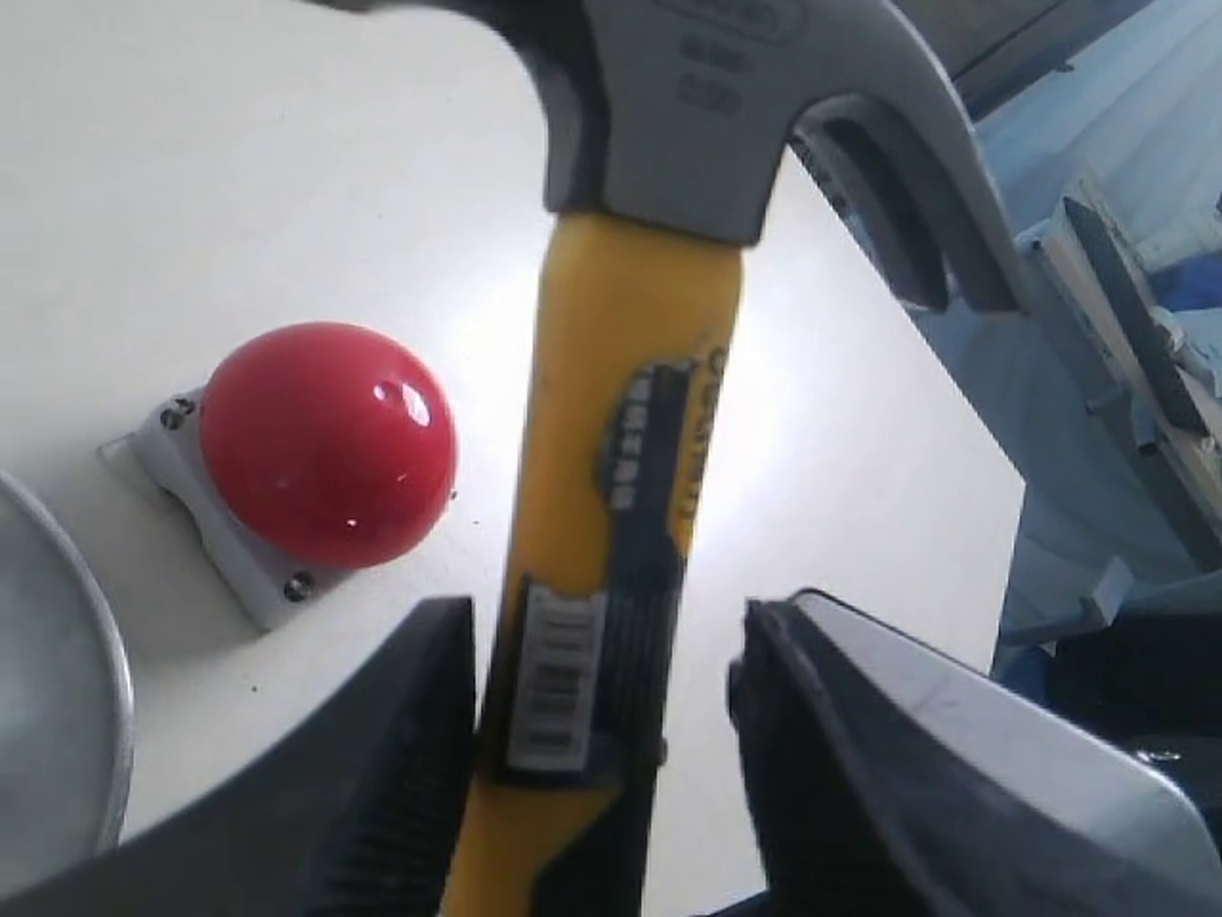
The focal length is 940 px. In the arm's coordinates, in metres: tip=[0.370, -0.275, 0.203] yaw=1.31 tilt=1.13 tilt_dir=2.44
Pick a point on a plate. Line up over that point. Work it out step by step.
Plate: at (48, 709)
Where the gripper would land: (62, 871)
Error right in the image ≈ -0.018 m
Error up in the image ≈ 0.038 m
Image right, in the arm's axes = (cos(yaw), sin(yaw)) = (cos(1.31), sin(1.31)) = (0.258, 0.966)
Image up, in the arm's axes = (-sin(yaw), cos(yaw)) = (-0.966, 0.258)
Move = error right × image right + error up × image up = -0.018 × (0.258, 0.966) + 0.038 × (-0.966, 0.258) = (-0.041, -0.008) m
Target = tip + move = (0.370, -0.275) + (-0.041, -0.008) = (0.329, -0.283) m
Distance to move = √((-0.041)² + (-0.008)²) = 0.042 m
Lined up to begin with (within 0.02 m)? 0.042 ≥ 0.02, so no
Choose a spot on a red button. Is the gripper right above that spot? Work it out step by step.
Red button: at (327, 446)
Where the gripper would land: (62, 871)
Error right in the image ≈ 0.022 m
Error up in the image ≈ 0.116 m
Image right, in the arm's axes = (cos(yaw), sin(yaw)) = (cos(1.31), sin(1.31)) = (0.258, 0.966)
Image up, in the arm's axes = (-sin(yaw), cos(yaw)) = (-0.966, 0.258)
Move = error right × image right + error up × image up = 0.022 × (0.258, 0.966) + 0.116 × (-0.966, 0.258) = (-0.106, 0.051) m
Target = tip + move = (0.370, -0.275) + (-0.106, 0.051) = (0.264, -0.224) m
Distance to move = √((-0.106)² + 0.051²) = 0.118 m
Lined up (within 0.02 m)? 0.118 ≥ 0.02, so no
